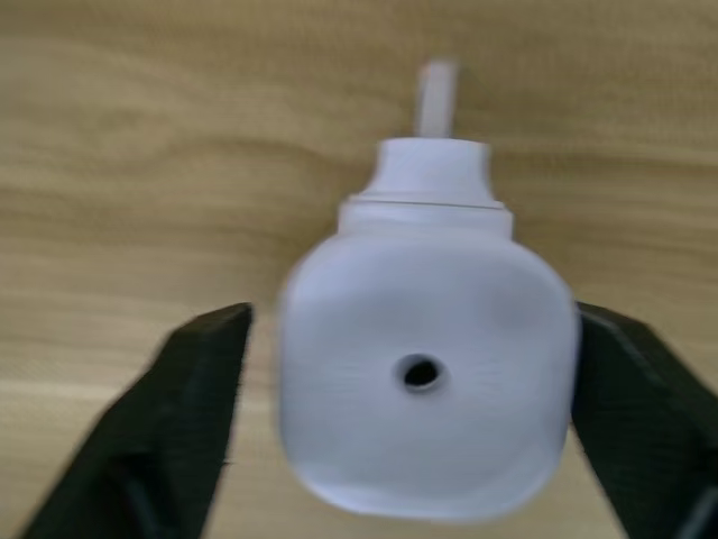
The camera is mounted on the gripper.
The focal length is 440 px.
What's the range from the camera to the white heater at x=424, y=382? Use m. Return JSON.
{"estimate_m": 0.080}
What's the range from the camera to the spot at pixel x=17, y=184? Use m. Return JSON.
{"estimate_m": 0.115}
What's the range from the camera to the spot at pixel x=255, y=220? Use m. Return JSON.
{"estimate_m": 0.113}
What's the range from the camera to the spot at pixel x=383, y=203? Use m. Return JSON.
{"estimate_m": 0.080}
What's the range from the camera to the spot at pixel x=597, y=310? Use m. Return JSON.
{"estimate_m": 0.086}
